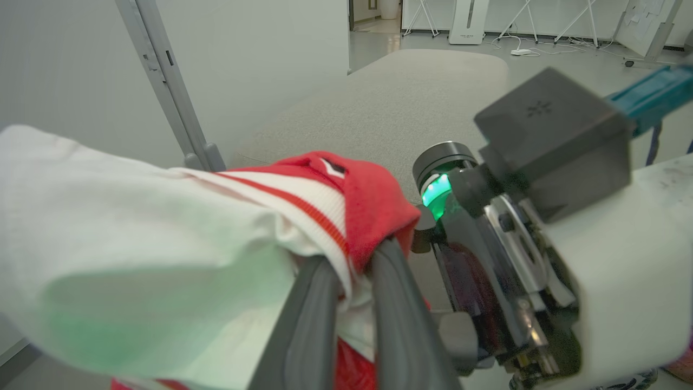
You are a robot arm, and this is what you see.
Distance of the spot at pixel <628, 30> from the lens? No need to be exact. Around 228 centimetres.
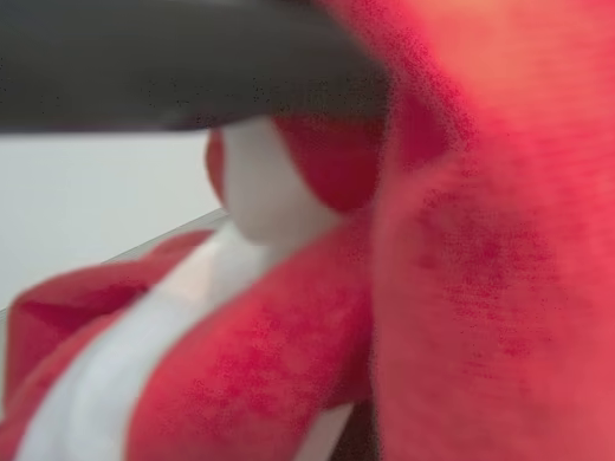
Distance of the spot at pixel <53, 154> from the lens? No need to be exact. Around 70 centimetres.
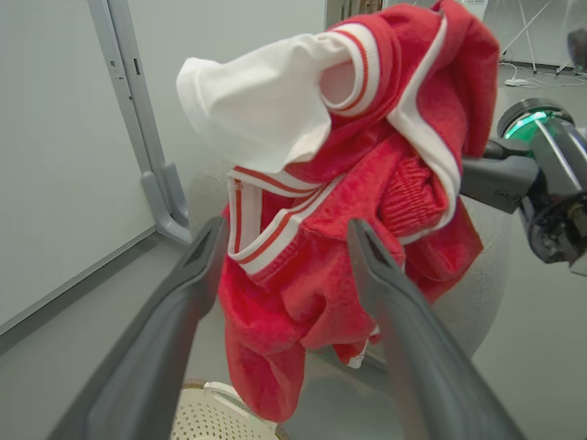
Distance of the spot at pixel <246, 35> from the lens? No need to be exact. Around 91 centimetres.
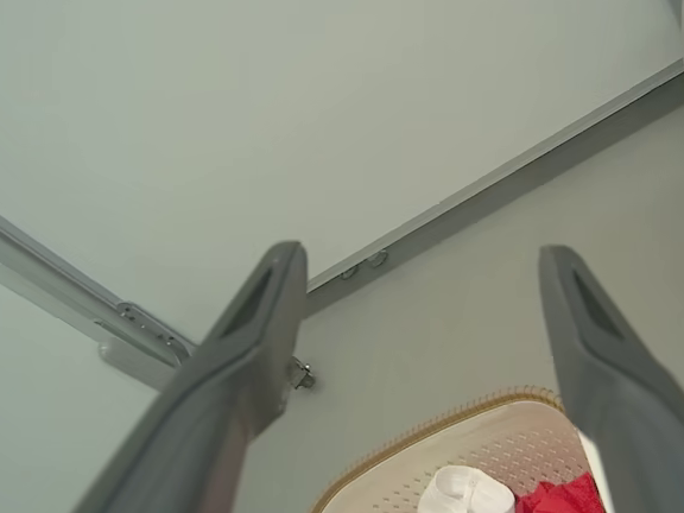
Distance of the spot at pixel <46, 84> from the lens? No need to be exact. Around 78 centimetres.
